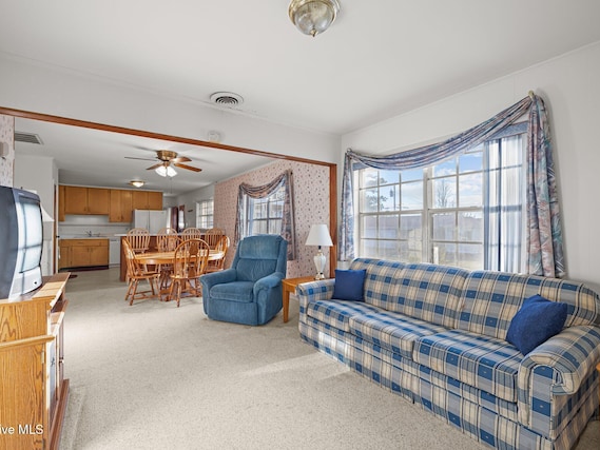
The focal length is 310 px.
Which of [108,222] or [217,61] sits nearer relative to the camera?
[217,61]

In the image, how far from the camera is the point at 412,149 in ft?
11.0

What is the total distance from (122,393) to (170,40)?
8.16 ft

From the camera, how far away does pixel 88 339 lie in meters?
3.09

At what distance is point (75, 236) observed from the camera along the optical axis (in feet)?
28.3

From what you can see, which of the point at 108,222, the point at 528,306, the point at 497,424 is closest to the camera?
the point at 497,424

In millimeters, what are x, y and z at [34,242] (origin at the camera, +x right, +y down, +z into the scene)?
(-1366, 92, 1497)

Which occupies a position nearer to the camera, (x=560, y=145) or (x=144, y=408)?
(x=144, y=408)

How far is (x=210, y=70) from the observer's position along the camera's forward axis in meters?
2.41

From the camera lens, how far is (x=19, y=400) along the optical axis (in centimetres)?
130

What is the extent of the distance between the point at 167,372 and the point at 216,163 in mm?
4341

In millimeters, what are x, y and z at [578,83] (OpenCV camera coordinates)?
(1975, -1006, 2281)

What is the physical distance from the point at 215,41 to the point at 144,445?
2.50 m

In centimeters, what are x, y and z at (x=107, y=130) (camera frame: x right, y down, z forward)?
(-169, -83, 257)

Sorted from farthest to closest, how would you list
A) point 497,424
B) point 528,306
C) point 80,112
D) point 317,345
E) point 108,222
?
1. point 108,222
2. point 317,345
3. point 80,112
4. point 528,306
5. point 497,424

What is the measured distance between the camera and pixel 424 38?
2.07 meters

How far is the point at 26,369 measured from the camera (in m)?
1.31

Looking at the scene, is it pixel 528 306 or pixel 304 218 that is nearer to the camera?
pixel 528 306

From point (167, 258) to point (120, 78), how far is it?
2.83 metres

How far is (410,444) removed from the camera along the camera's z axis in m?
1.72

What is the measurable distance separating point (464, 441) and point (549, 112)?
93.1 inches

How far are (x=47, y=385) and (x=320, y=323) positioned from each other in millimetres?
2067

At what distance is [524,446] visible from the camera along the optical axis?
5.22ft
